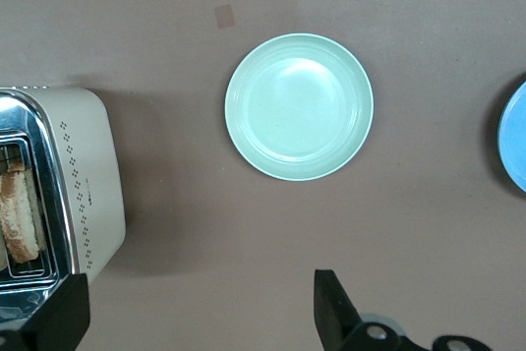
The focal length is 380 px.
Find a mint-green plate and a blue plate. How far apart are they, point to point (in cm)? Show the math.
Mint-green plate: pixel (298, 97), depth ≈ 52.8 cm
Blue plate: pixel (518, 129), depth ≈ 52.0 cm
Difference across the image ≈ 30.6 cm
Depth difference = 52.8 - 52.0 = 0.8 cm
Distance = sqrt(difference across the image^2 + depth difference^2) = sqrt(30.6^2 + 0.8^2) = 30.6 cm
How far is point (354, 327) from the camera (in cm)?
11.1
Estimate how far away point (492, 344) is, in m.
0.576
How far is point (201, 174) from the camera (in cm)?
55.7
